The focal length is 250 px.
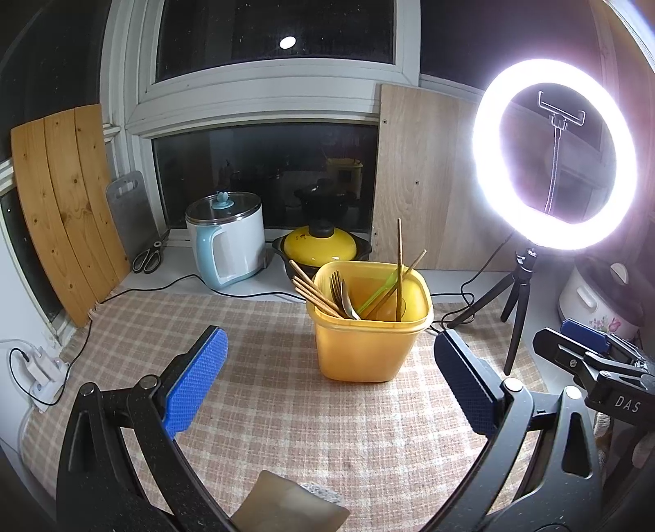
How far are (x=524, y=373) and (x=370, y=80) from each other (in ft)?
2.053

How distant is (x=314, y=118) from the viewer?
1.587 ft

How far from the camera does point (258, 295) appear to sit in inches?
18.81

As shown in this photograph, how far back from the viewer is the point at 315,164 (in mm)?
579

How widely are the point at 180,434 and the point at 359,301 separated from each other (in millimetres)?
318

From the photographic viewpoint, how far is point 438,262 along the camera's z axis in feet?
1.862

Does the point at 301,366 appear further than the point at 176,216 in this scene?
No

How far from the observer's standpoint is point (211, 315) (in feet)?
1.379

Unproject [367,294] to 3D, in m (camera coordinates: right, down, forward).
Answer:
(0.054, 0.049, 0.349)

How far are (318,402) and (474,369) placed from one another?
28.4 cm

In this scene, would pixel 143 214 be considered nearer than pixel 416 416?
No

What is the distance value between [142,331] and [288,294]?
302mm

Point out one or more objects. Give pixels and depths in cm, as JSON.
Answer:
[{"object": "yellow bin", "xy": [369, 327], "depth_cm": 24.5}]

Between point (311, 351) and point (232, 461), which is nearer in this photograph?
point (232, 461)

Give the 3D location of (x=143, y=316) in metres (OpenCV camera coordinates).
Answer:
(-0.368, 0.114, 0.393)

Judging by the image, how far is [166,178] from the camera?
1.923 feet

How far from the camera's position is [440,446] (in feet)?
0.763

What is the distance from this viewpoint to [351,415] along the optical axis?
0.923 feet
